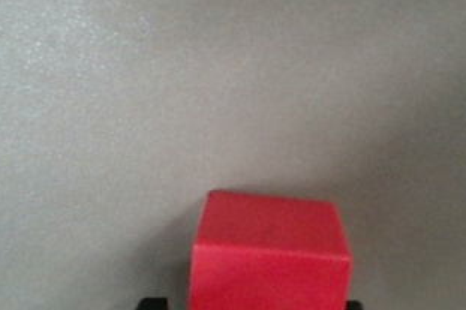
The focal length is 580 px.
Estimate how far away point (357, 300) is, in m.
0.16
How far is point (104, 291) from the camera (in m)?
0.17
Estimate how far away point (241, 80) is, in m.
0.16
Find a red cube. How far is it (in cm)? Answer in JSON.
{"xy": [262, 288], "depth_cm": 13.0}
